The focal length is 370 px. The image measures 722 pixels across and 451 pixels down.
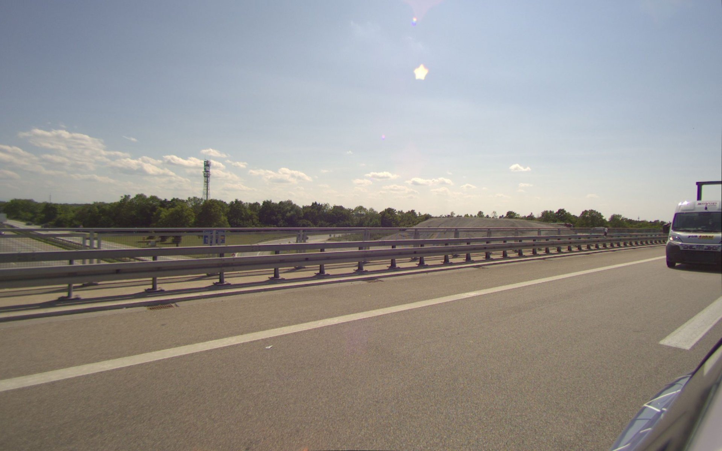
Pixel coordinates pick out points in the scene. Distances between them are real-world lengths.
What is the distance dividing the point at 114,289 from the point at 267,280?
3.01m

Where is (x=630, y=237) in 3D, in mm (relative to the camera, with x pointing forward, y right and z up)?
(25164, 18503, -1079)

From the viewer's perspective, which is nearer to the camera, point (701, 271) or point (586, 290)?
point (586, 290)

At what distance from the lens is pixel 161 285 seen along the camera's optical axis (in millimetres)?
7737

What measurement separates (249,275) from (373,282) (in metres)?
3.07

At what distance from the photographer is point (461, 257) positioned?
1460 cm

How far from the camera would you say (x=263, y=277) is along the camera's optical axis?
9005 millimetres

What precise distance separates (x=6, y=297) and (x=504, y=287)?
32.2 feet

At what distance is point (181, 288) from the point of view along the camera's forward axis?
7.59 m

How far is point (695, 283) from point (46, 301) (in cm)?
1424

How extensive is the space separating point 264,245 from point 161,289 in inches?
91.4

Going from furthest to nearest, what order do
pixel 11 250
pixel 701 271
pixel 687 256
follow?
pixel 687 256, pixel 701 271, pixel 11 250

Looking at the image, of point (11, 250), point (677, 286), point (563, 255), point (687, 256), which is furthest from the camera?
point (563, 255)

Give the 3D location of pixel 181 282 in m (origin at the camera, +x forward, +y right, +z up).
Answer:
(8.23, -3.84, -1.30)

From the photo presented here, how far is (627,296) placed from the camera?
7.73 m

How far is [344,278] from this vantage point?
31.1 ft

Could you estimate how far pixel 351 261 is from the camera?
33.1 ft

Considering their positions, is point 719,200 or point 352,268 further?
point 719,200

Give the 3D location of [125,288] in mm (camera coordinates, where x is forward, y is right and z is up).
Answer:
(7496, -4638, -1295)

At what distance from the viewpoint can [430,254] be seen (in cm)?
1212

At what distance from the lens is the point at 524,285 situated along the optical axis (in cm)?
905

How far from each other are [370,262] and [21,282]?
848 centimetres

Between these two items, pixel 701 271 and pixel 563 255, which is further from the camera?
pixel 563 255
